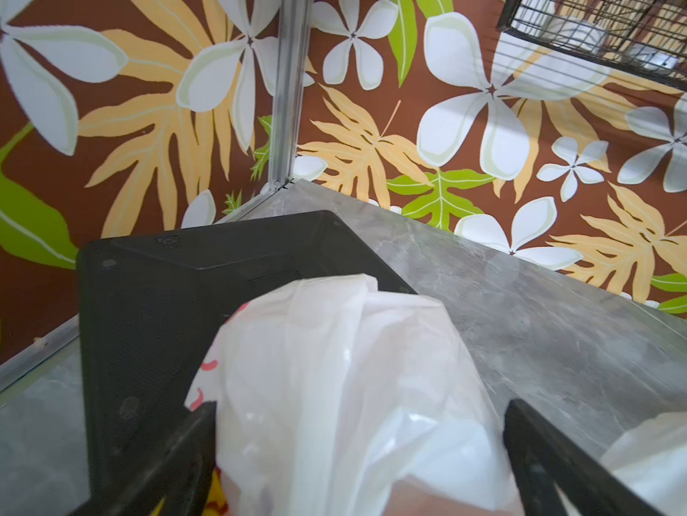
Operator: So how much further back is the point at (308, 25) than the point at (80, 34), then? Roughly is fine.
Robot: about 24 centimeters
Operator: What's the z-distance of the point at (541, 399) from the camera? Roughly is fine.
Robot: about 27 centimeters
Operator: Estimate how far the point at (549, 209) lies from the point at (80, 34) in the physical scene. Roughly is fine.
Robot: about 61 centimeters
